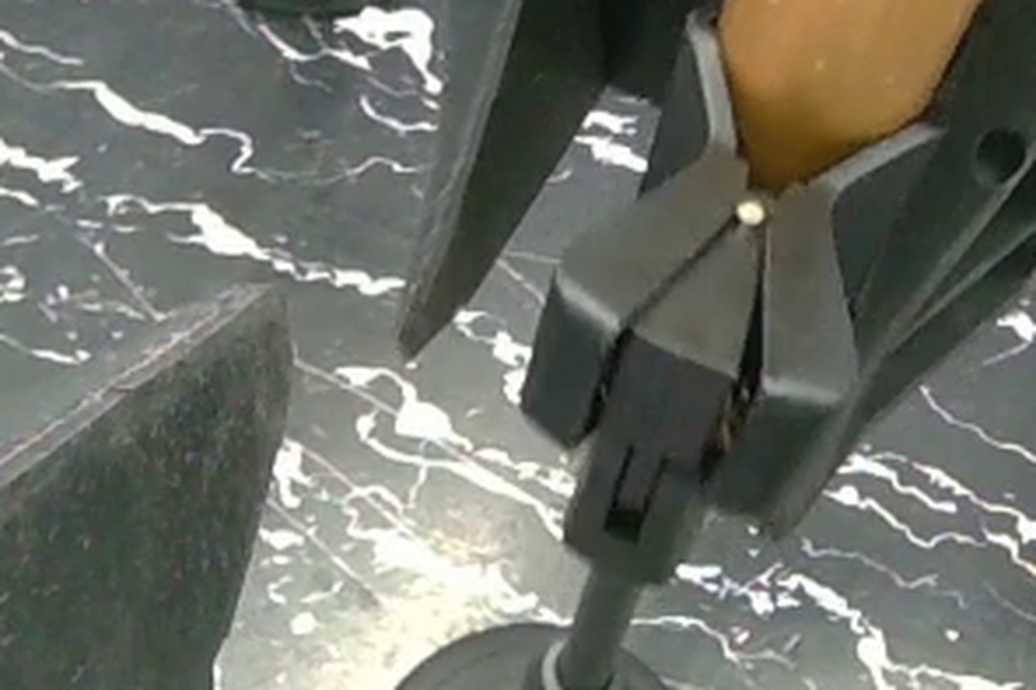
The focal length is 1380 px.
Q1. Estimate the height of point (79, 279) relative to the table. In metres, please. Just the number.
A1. 0.00

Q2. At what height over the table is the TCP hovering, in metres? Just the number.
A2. 0.33

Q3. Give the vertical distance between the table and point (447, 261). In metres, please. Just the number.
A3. 0.23

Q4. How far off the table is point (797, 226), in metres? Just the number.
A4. 0.30

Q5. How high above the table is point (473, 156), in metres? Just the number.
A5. 0.25

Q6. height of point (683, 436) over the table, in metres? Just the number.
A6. 0.30

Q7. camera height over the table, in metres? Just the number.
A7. 0.45

